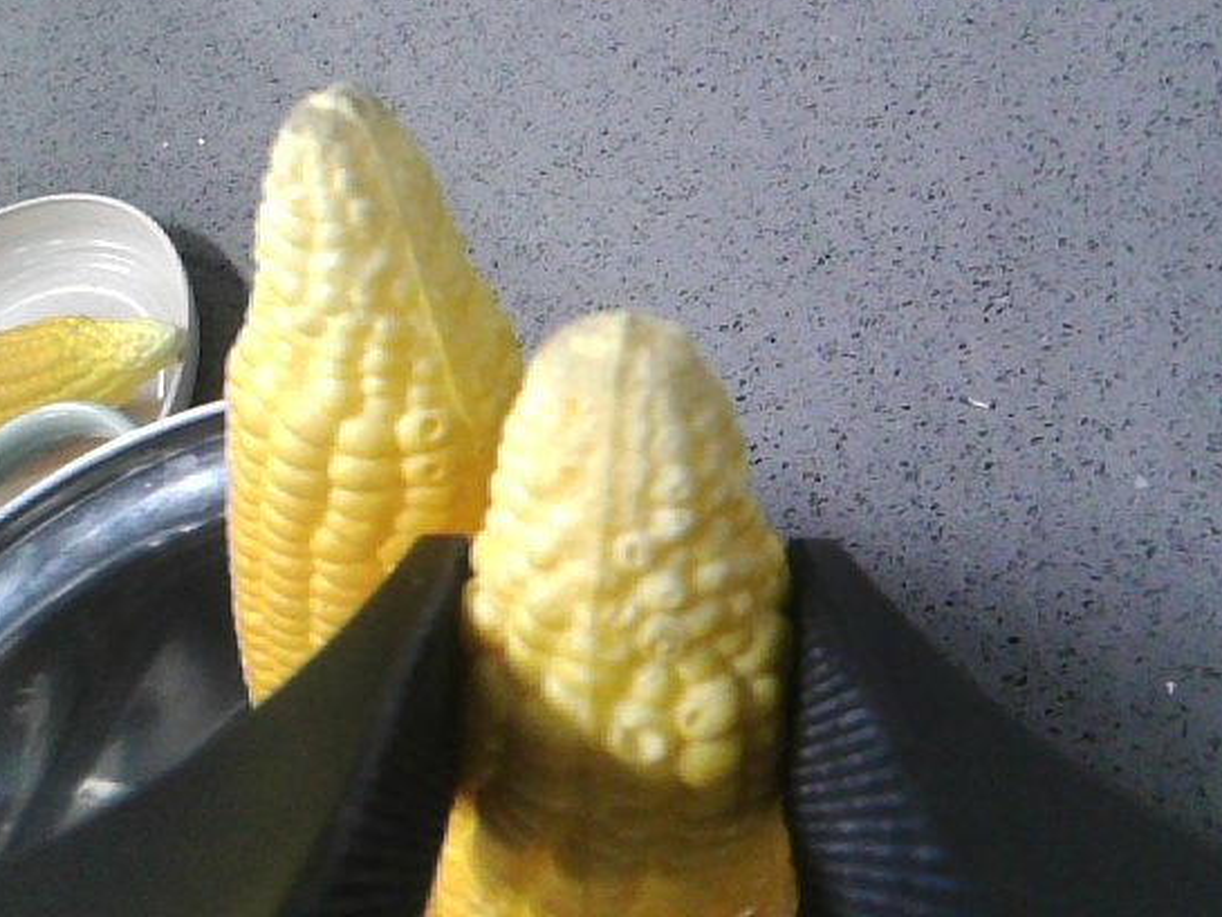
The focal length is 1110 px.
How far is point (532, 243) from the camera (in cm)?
38.0
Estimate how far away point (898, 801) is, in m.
0.07
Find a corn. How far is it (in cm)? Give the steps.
Position in the image: (624, 624)
Endpoints: (465, 614), (783, 614)
Span in pixels = 783 − 465 = 318 px
Real span ≈ 3.0 cm
Distance = focal length × real span / span in pixels = 1110 × 3.0 / 318 = 10.5 cm
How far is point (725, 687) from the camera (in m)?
0.10
